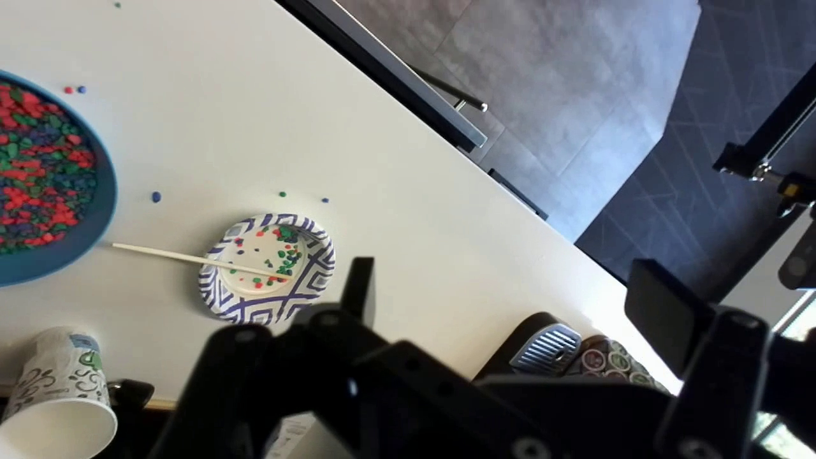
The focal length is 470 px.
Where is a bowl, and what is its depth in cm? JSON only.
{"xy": [312, 273], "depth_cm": 56.6}
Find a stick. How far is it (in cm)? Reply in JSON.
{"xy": [173, 255], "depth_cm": 47.8}
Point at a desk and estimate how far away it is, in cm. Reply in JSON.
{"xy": [414, 210], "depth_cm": 61.9}
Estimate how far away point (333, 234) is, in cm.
57.4
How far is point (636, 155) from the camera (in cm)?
218.9
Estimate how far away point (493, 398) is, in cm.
8.1
